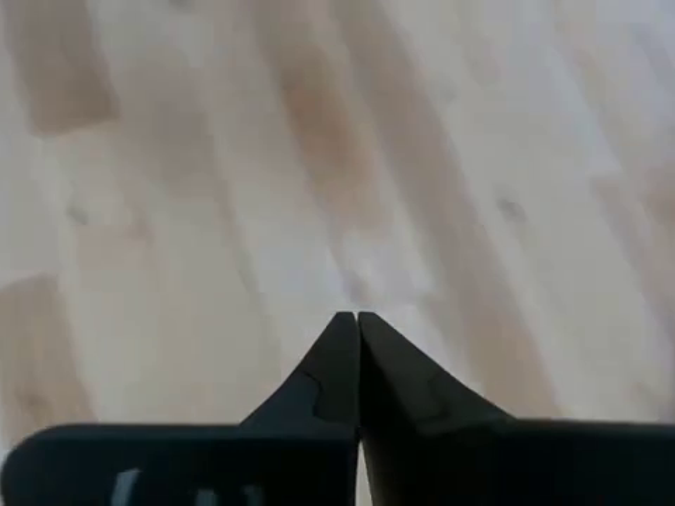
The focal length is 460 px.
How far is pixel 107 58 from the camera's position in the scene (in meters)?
0.248

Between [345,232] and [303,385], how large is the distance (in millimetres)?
174

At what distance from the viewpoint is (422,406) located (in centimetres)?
6.4

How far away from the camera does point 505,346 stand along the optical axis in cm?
23.6

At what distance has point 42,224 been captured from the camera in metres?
0.223

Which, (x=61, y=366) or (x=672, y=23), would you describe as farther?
(x=672, y=23)

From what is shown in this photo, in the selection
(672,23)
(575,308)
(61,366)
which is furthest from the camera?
(672,23)

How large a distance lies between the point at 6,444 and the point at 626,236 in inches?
12.96

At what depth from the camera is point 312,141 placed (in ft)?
0.819

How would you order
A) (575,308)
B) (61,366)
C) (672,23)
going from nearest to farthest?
1. (61,366)
2. (575,308)
3. (672,23)

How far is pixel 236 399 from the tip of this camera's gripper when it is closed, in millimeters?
126

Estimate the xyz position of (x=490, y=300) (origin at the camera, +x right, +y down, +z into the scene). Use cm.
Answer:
(7.8, 2.4, 24.1)

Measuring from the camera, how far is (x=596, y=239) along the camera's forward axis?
25.5 centimetres

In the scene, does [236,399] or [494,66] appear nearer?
[236,399]

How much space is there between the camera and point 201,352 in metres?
0.217

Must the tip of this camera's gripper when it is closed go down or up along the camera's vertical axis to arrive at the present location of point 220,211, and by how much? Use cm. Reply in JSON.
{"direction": "up", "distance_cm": 4.1}

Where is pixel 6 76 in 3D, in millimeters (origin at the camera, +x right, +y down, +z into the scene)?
(-184, -98, 239)

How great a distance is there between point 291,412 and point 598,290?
0.776 ft

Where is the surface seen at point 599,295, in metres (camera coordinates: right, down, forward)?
(0.138, 0.023, 0.248)

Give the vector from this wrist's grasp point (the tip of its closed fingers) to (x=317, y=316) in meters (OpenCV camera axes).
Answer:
(-0.014, 0.013, 0.119)

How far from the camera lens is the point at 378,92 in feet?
0.856

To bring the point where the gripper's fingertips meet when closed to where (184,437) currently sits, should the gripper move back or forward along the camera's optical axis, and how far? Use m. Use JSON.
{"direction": "back", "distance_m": 0.076}

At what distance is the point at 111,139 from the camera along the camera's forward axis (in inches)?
9.35

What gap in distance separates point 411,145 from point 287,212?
0.079 metres

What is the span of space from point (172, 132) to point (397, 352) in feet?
0.674

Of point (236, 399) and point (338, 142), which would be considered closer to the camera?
point (236, 399)

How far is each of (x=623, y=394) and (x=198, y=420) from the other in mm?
211
